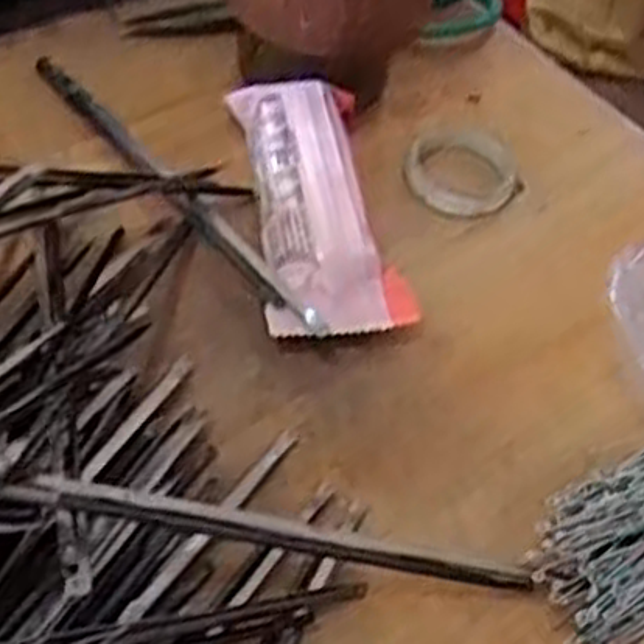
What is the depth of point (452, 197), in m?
0.468
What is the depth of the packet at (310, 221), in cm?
42.6
